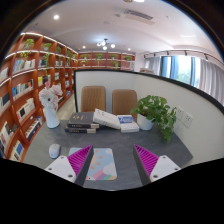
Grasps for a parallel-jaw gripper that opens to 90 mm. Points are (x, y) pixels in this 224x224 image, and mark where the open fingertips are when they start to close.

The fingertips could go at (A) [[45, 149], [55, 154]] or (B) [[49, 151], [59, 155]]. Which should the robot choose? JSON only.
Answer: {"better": "B", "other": "finger_hits_object"}

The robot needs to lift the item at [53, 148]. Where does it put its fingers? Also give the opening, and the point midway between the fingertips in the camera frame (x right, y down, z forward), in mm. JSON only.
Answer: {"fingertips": [[49, 154], [60, 152]], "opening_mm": 83, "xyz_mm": [-335, 243, 380]}

